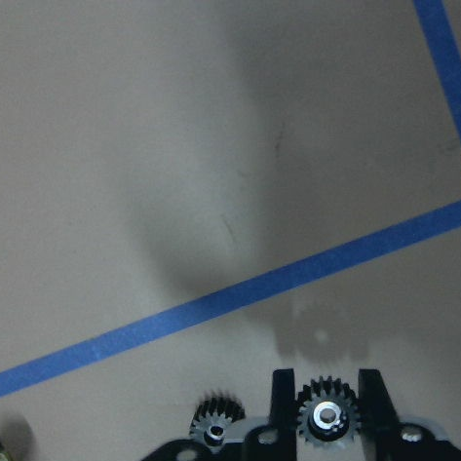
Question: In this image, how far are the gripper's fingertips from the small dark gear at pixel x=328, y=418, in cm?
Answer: 2.1 cm

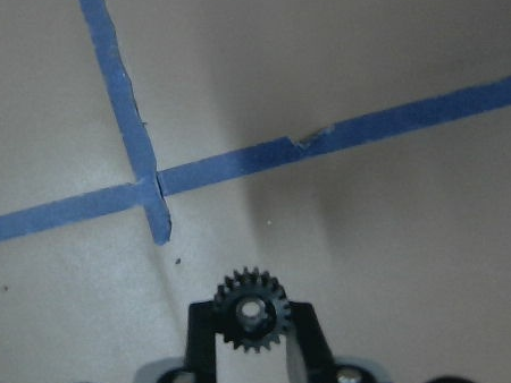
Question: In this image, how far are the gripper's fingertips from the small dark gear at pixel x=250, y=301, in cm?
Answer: 1.7 cm

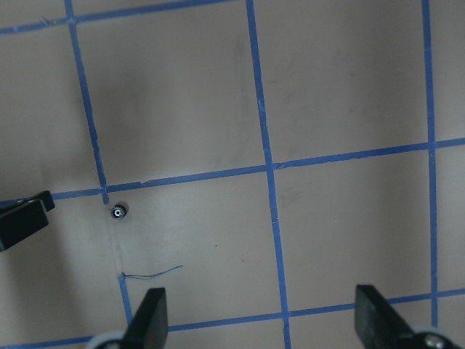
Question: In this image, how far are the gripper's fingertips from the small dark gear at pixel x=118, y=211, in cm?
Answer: 38.5 cm

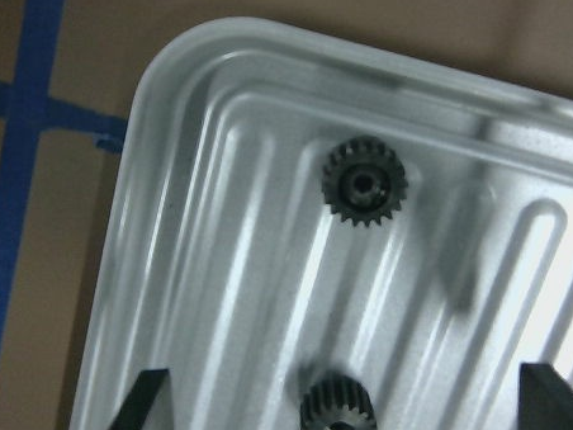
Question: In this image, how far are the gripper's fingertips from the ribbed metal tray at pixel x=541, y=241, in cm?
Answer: 6.6 cm

